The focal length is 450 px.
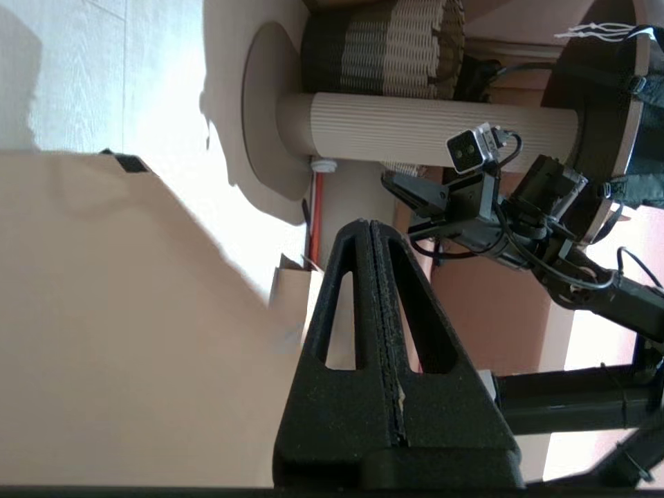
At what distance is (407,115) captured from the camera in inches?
43.32

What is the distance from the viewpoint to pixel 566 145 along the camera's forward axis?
3.370 feet

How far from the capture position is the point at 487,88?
5.150 ft

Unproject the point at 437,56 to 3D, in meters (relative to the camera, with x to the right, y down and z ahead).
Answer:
(0.267, -0.489, 1.148)

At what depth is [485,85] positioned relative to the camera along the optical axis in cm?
156.4

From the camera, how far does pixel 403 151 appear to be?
3.679 ft

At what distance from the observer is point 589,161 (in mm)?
932

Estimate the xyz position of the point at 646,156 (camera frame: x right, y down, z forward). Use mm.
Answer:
(583, -171, 833)

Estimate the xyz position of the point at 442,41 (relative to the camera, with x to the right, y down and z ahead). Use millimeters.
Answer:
(279, -528, 1147)

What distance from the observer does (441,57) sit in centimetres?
116.0

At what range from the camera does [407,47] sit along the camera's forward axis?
3.809 feet

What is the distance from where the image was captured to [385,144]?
112.2 centimetres
